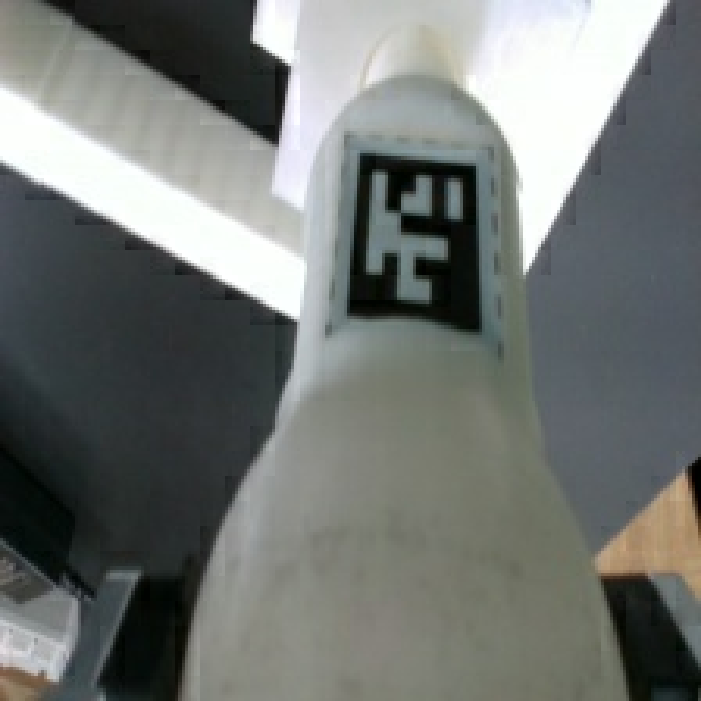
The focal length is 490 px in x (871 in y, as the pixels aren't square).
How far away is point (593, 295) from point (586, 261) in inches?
0.54

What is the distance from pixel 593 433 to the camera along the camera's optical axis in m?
0.265

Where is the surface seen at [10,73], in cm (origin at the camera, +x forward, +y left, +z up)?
(16.6, 11.6, 5.2)

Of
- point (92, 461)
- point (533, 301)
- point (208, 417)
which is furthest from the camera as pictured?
point (92, 461)

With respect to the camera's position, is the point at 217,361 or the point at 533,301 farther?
the point at 217,361

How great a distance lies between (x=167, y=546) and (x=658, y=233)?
335 millimetres

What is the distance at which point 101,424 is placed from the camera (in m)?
0.307

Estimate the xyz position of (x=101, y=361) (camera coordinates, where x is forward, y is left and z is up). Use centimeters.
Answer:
(27.8, 14.2, -0.5)

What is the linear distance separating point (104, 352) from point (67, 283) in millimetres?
31

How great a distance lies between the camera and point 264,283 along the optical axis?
0.193m

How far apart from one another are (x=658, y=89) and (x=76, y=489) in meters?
0.363

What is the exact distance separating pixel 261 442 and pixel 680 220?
0.222 meters

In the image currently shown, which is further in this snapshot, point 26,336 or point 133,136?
point 26,336

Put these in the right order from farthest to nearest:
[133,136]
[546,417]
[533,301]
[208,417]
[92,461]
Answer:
[92,461]
[208,417]
[546,417]
[533,301]
[133,136]

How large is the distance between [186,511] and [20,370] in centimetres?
11.2

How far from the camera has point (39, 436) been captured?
1.045 ft

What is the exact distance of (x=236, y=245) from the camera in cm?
18.5

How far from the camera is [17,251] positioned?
243mm

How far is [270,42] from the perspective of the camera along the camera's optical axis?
176mm

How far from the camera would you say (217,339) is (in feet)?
0.854

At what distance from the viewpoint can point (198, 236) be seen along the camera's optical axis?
185mm

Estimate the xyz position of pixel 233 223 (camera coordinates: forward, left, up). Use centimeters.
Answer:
(18.1, 4.5, 2.5)

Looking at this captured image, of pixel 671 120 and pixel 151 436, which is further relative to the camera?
pixel 151 436
